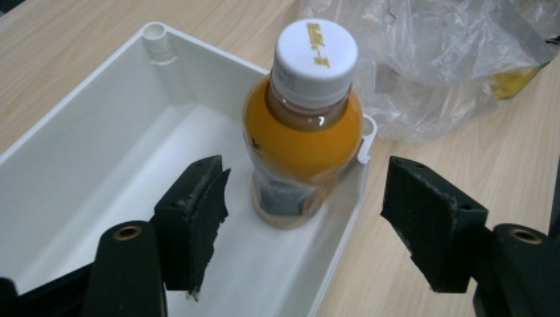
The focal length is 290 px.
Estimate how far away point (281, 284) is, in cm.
22.1
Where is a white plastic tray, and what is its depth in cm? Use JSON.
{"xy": [148, 116], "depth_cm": 26.3}
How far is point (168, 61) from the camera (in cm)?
24.0
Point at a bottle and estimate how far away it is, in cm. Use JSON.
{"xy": [301, 112], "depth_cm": 11.0}
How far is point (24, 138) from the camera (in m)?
0.177
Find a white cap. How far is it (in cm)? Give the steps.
Pixel: (316, 56)
Edge pixels: (302, 106), (324, 20)
Apparent span = sqrt((324 - 302)^2 + (106 - 20)^2) = 89 px
True span ≈ 3.2 cm
Depth = focal length * true span / apparent span = 290 * 3.2 / 89 = 10.4 cm
